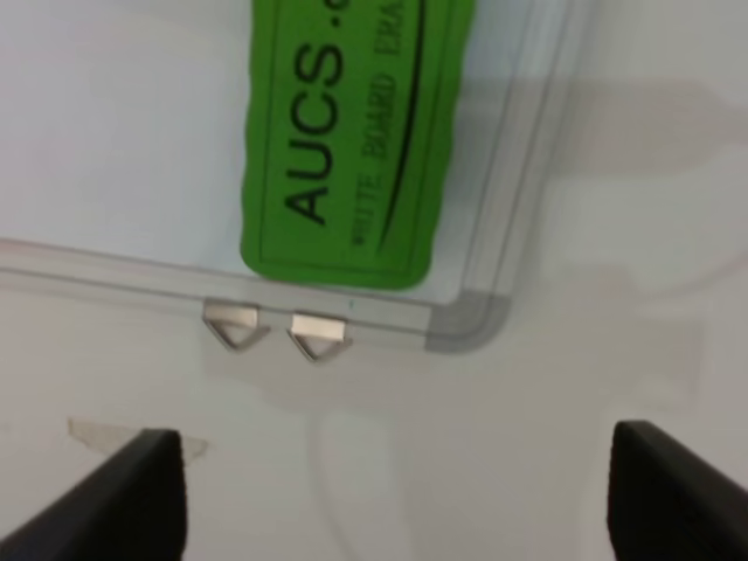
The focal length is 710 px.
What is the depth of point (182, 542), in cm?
11.3
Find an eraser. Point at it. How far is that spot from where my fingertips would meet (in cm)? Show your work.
Where the fingertips would meet: pixel (391, 458), depth ≈ 12.0 cm
Eraser: pixel (344, 140), depth ≈ 20.0 cm
Forward = object depth − fingertip depth = 20.0 − 12.0 = 8.0 cm
Right of the fingertips ≈ -1.2 cm
Down from the fingertips ≈ -6.9 cm
Straight-line distance = √(forward² + right² + down²) = √(8.0² + (-1.2)² + (-6.9)²) = 10.6 cm
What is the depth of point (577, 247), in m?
0.257
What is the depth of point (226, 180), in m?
0.241
